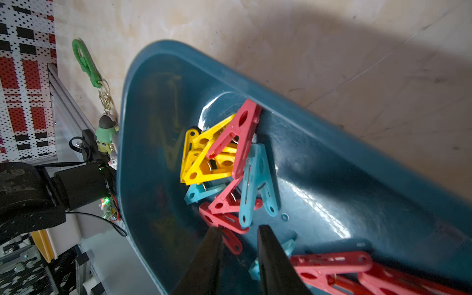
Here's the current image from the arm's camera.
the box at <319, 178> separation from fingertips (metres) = 0.066
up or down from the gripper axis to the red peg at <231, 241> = down
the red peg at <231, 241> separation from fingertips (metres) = 0.071
